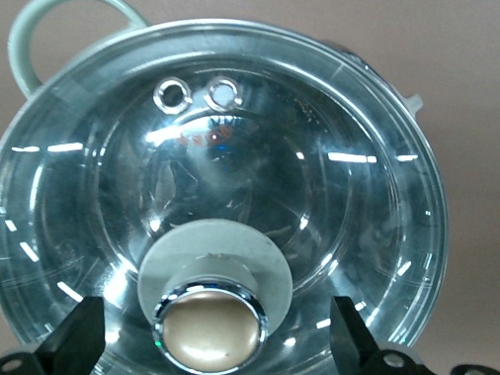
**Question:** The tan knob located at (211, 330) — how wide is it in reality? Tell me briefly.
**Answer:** The tan knob located at (211, 330) measures 3.7 cm across.

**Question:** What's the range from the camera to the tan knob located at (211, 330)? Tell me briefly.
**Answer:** The z-distance from the camera to the tan knob located at (211, 330) is 14.4 cm.

